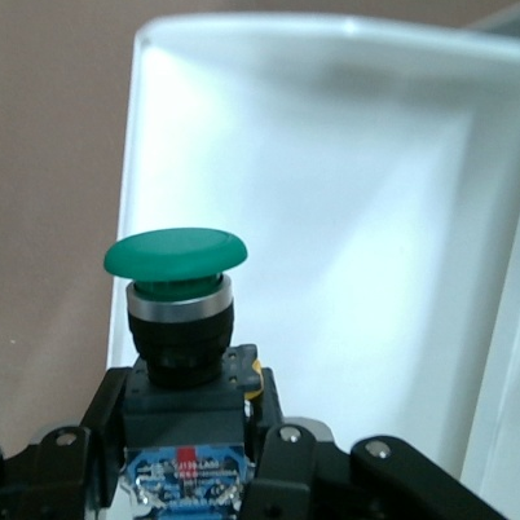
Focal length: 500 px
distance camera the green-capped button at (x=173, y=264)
138 mm
